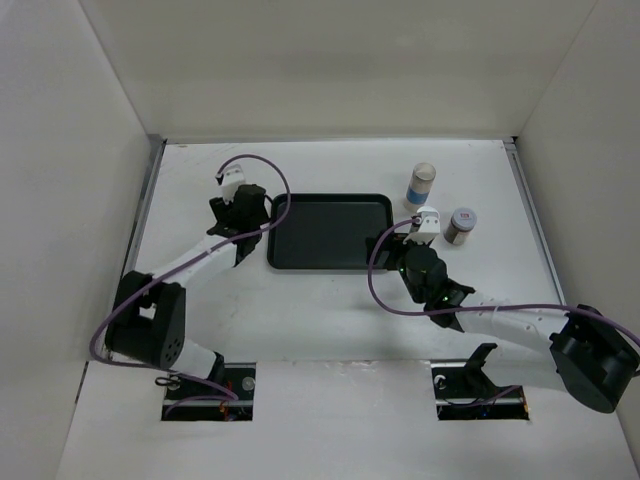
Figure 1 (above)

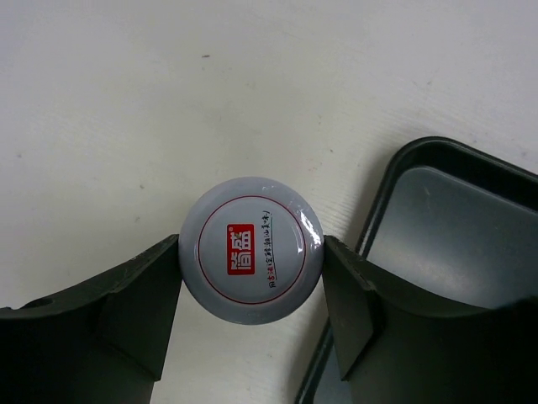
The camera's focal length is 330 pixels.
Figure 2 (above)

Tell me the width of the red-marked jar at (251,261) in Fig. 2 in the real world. 59 mm
